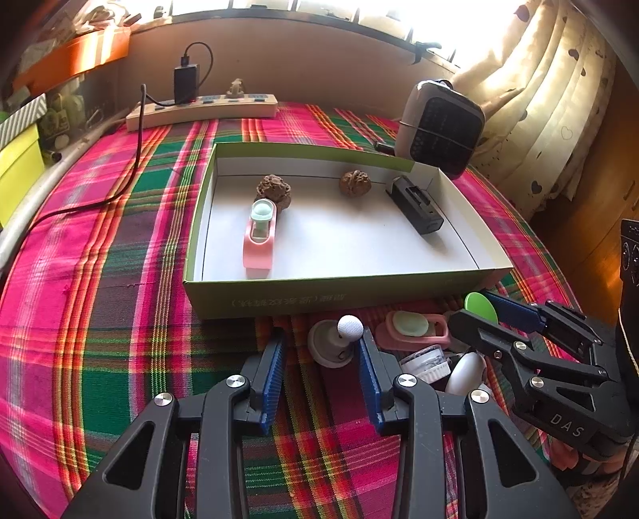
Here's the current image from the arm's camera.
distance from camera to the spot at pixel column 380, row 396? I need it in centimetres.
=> 7.1 centimetres from the camera.
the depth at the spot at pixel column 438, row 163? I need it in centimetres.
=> Maybe 28.5 centimetres.
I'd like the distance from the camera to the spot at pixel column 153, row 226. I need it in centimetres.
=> About 15.5 centimetres.
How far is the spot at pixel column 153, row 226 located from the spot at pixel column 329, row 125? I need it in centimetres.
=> 32.0 centimetres
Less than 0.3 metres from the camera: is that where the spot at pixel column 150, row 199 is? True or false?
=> True.
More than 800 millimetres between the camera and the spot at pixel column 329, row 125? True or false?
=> False.
